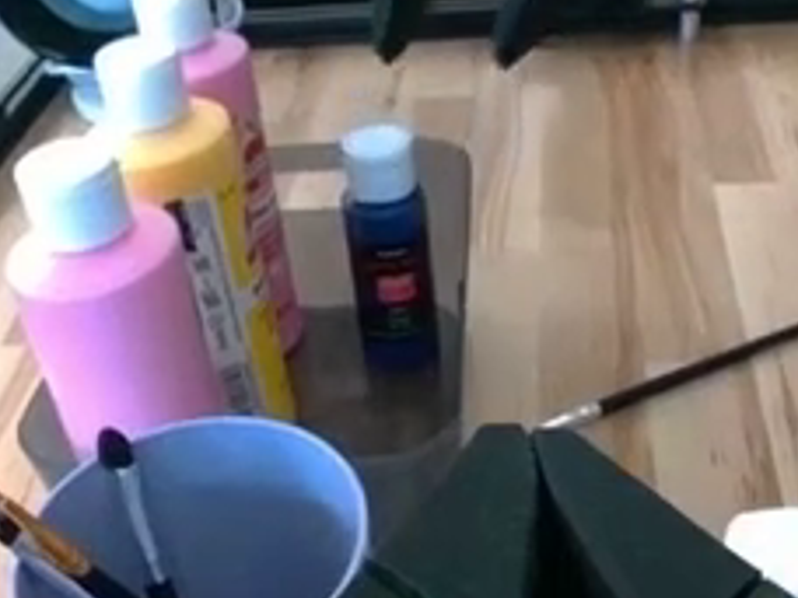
Q: Suppose the yellow bottle at x=166, y=131 was accidentally set down in the small blue bottle at x=386, y=208's spot. To return it, should it go right or left in this view?
A: left
Q: Suppose the small blue bottle at x=386, y=208 was accidentally set down in the yellow bottle at x=166, y=131's spot. To return it, should it go left or right in this view?
A: right
